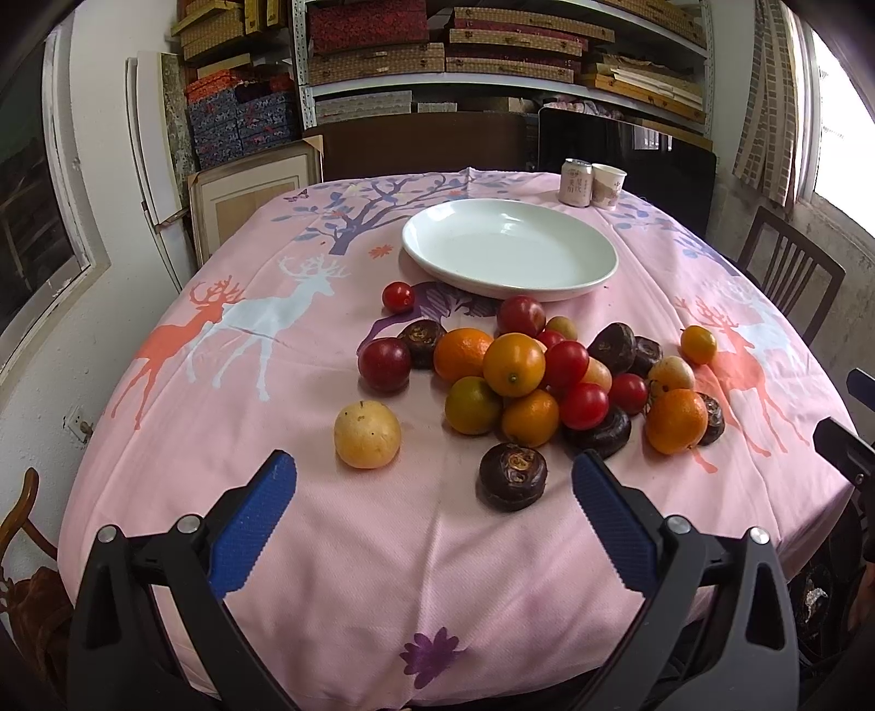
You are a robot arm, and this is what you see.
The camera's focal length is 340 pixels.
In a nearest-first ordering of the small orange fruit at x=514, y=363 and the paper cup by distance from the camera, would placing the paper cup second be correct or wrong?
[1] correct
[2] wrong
1
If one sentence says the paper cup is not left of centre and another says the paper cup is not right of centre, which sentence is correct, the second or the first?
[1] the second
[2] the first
2
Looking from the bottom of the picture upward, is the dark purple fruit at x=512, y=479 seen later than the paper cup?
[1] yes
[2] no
2
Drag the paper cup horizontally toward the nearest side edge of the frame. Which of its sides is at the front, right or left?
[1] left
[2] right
2
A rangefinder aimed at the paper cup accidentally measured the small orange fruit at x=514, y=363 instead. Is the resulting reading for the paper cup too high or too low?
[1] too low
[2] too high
1
